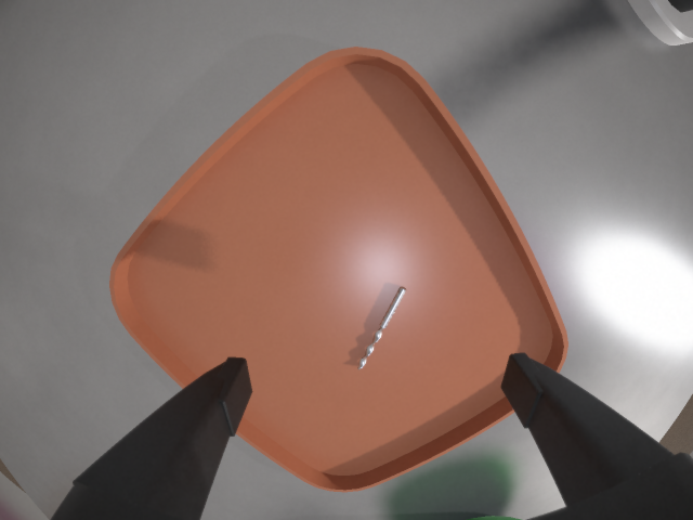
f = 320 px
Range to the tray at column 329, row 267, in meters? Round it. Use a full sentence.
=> The range from the camera to the tray at column 329, row 267 is 0.15 meters.
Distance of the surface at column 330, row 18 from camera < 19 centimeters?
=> yes
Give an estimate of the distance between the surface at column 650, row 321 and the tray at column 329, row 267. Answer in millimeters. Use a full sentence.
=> The distance of the surface at column 650, row 321 from the tray at column 329, row 267 is about 248 millimeters.
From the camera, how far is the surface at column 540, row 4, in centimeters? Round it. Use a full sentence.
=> The estimated depth of the surface at column 540, row 4 from the camera is 11 centimeters.
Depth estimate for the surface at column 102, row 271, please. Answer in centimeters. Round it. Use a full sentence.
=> Seen from the camera, the surface at column 102, row 271 lies at a depth of 15 centimeters.
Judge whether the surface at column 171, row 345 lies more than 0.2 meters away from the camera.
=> no
